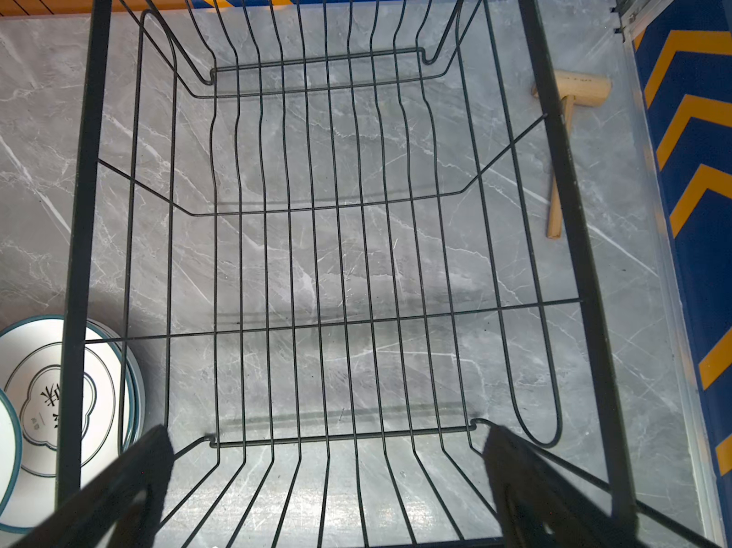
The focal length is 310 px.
[request] Which way should I jog the tool to line it up with the wooden mallet, left or right?
A: right
B: left
[reply] A
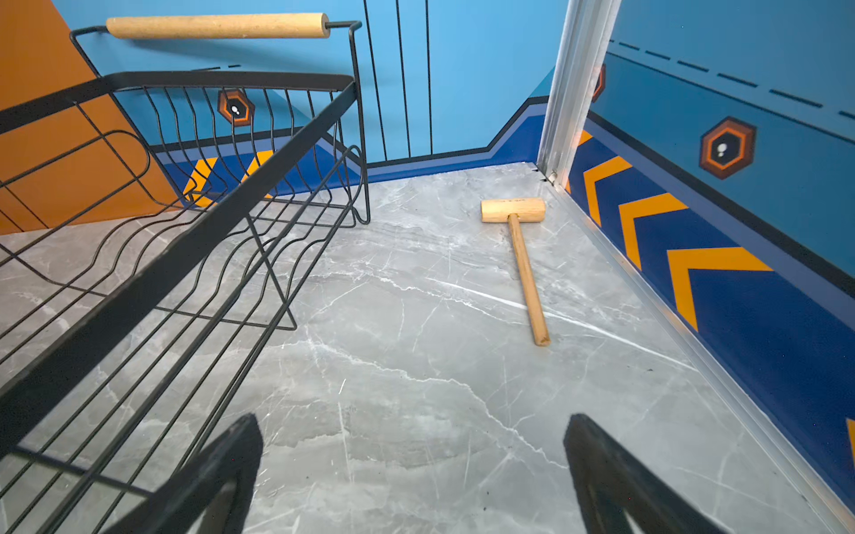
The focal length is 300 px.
[request] Which way should I jog the tool to line it up with the rack at 147,303, left or right?
A: left
B: right
[reply] A
